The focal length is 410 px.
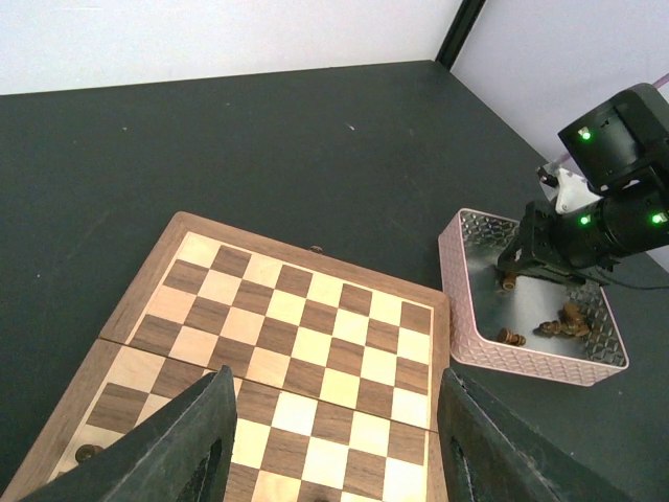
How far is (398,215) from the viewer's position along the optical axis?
0.511 metres

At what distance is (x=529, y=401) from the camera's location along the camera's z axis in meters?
0.403

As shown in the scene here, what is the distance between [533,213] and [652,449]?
0.866 feet

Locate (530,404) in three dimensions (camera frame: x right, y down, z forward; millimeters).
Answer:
(191, 148, 400)

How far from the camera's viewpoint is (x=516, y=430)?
0.211 ft

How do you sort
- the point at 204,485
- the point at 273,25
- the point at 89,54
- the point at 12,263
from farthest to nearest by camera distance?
the point at 273,25, the point at 89,54, the point at 12,263, the point at 204,485

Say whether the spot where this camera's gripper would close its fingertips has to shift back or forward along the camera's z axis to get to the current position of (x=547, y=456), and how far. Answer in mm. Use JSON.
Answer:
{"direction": "back", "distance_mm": 39}

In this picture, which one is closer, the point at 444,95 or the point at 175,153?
the point at 175,153

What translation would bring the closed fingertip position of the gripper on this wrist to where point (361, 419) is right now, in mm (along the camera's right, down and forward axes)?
(19, 99, 228)

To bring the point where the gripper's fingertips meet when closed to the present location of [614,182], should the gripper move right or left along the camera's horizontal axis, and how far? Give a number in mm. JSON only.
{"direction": "right", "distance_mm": 224}

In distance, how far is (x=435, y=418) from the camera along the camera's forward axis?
1.115 feet

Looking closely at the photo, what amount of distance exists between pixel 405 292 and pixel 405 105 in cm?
39.2

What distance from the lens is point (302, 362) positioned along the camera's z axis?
0.340 m

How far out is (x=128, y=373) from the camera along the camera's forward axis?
0.299 meters

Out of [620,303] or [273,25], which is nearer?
[620,303]

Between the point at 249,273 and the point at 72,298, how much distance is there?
0.490 ft

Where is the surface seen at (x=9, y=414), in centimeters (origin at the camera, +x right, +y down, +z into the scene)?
(-23.1, 11.4, 28.7)

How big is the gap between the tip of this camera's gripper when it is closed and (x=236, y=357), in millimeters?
251

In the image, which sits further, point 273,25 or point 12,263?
point 273,25

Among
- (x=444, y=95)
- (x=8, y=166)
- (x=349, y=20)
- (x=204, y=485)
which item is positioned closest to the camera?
(x=204, y=485)

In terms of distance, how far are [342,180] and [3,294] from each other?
362 mm

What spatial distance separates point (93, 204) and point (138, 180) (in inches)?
2.07

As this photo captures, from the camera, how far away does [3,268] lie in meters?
0.346

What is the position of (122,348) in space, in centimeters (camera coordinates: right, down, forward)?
(-16.2, 7.2, 30.9)

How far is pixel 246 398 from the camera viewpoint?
31.1 centimetres

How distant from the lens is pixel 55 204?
0.396m

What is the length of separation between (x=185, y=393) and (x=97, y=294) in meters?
0.329
